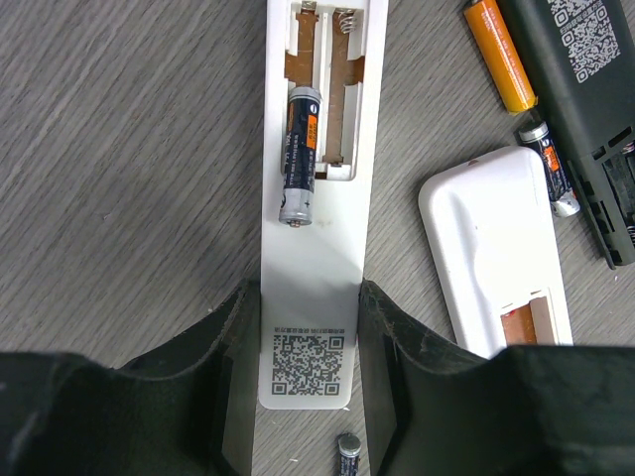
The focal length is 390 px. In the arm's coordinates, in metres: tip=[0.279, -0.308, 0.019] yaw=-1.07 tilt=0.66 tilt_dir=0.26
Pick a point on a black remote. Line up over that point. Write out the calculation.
Black remote: pixel (594, 99)
Going straight down, the gripper lands at: (309, 287)
Gap right in the image ≈ 0.106 m
Gap up in the image ≈ 0.069 m
Image right, in the arm's axes = (cos(yaw), sin(yaw)) = (cos(-1.07), sin(-1.07)) = (0.480, -0.877)
Image up, in the arm's axes = (-sin(yaw), cos(yaw)) = (0.877, 0.480)
Move = gap right × image right + gap up × image up = 0.106 × (0.480, -0.877) + 0.069 × (0.877, 0.480) = (0.111, -0.060) m
New position = tip + move = (0.279, -0.308) + (0.111, -0.060) = (0.390, -0.368) m
Distance to move = √(0.111² + (-0.060)²) = 0.126 m
Lined up before the move (within 0.02 m)? 0.126 ≥ 0.02, so no
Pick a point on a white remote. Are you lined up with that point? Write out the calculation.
White remote: pixel (317, 248)
Going straight down, the gripper lands at: (309, 287)
Gap right in the image ≈ -0.001 m
Gap up in the image ≈ 0.020 m
Image right, in the arm's axes = (cos(yaw), sin(yaw)) = (cos(-1.07), sin(-1.07)) = (0.480, -0.877)
Image up, in the arm's axes = (-sin(yaw), cos(yaw)) = (0.877, 0.480)
Move = gap right × image right + gap up × image up = -0.001 × (0.480, -0.877) + 0.020 × (0.877, 0.480) = (0.017, 0.010) m
New position = tip + move = (0.279, -0.308) + (0.017, 0.010) = (0.296, -0.298) m
Distance to move = √(0.017² + 0.010²) = 0.01972 m
Lined up (within 0.02 m)? 0.01972 < 0.02, so yes
